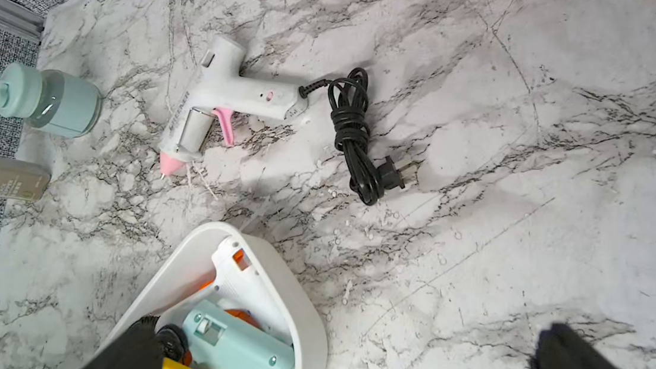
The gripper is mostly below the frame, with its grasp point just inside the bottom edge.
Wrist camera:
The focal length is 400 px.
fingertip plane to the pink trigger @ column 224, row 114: 33 cm.
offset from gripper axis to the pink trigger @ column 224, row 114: Left by 14 cm, then down by 9 cm.
